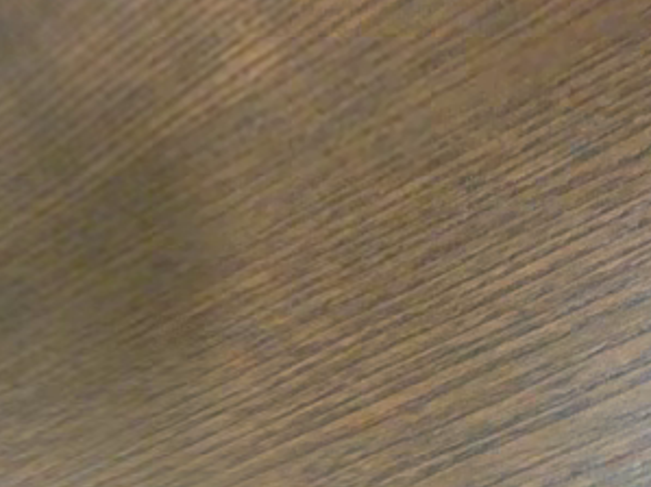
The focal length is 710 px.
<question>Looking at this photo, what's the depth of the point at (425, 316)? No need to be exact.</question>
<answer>15 centimeters</answer>
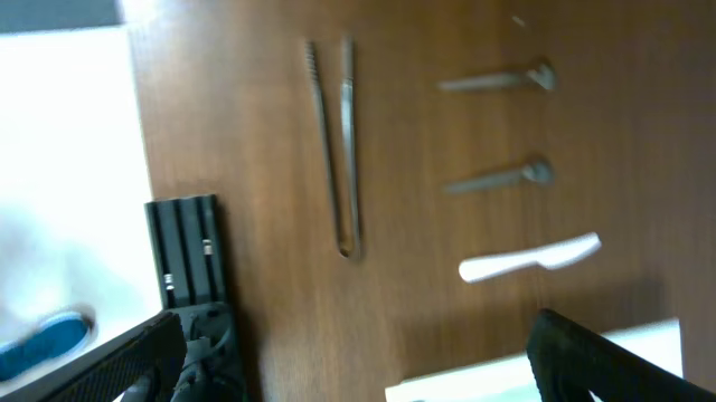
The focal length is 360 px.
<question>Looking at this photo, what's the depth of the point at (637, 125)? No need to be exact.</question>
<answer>43 centimeters</answer>
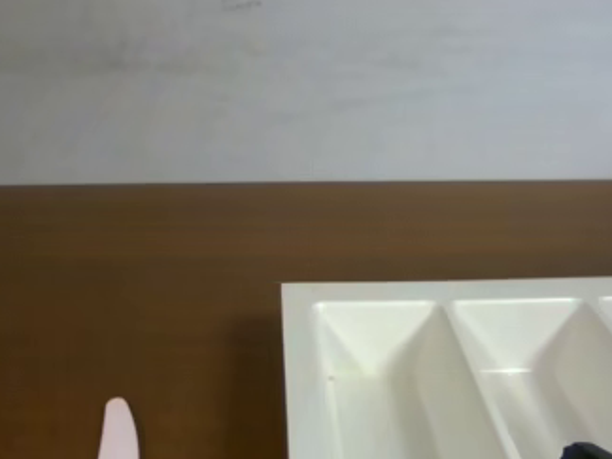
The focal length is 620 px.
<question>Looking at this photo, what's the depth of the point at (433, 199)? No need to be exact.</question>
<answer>59 centimeters</answer>
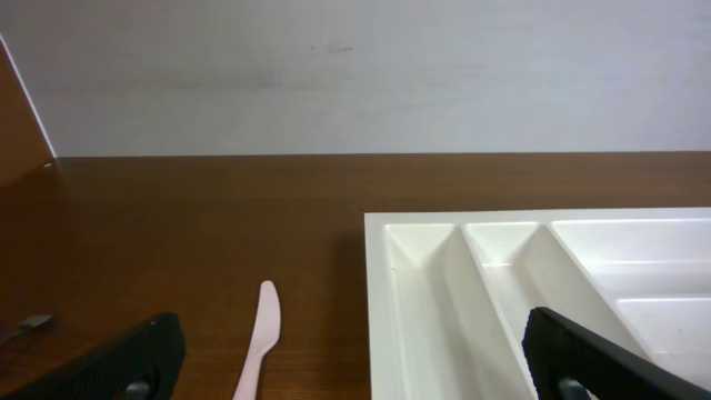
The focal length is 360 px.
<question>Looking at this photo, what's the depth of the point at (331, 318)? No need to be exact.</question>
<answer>31 centimeters</answer>
